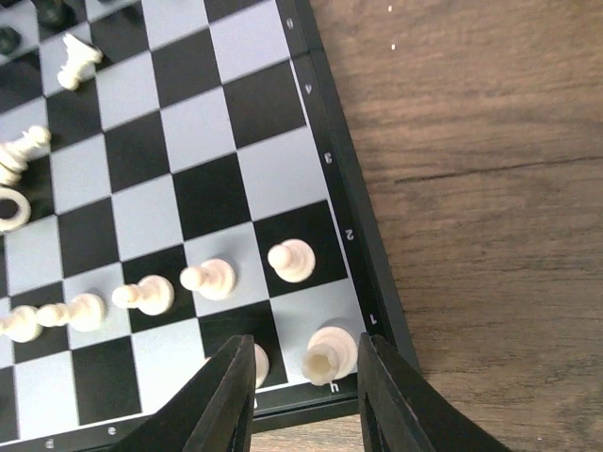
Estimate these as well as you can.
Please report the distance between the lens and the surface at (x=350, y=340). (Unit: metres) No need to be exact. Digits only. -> 0.13
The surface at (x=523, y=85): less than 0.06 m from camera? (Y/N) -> N.
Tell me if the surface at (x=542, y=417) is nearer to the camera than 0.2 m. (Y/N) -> Y.
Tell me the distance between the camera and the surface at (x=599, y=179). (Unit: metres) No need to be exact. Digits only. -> 0.13
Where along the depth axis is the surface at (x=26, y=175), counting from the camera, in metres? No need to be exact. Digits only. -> 0.18
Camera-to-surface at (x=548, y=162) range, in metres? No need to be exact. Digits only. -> 0.14
